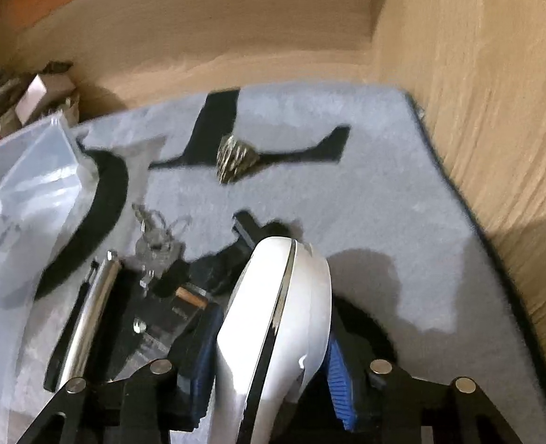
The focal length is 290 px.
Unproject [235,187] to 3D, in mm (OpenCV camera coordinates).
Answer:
(-27, -25, 206)

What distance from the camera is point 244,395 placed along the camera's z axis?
0.08 m

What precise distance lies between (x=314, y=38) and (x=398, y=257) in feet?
0.99

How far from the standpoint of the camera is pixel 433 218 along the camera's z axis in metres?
0.16

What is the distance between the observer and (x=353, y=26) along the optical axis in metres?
0.30

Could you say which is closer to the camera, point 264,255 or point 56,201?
point 264,255

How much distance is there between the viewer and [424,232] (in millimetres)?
158

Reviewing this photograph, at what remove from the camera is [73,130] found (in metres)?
0.31

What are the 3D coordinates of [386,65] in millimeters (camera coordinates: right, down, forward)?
(130, -182, 281)

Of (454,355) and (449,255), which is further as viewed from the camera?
(449,255)

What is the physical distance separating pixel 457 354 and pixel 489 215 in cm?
8.8

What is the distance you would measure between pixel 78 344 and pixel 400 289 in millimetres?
172

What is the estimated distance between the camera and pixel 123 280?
6.16 inches

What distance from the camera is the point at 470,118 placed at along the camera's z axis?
0.487 ft

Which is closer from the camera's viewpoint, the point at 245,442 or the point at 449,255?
the point at 245,442

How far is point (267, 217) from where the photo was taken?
18.2 centimetres

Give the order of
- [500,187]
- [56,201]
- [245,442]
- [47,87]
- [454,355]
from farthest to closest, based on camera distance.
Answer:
1. [47,87]
2. [56,201]
3. [500,187]
4. [454,355]
5. [245,442]

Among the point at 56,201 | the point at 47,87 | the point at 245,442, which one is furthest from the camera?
the point at 47,87

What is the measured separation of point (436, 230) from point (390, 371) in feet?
0.37

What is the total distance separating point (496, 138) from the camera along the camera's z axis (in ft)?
0.41

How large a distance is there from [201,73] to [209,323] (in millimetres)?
355

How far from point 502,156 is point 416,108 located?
0.12 metres

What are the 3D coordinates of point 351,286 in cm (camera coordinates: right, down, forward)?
(4.0, 3.2, 14.2)
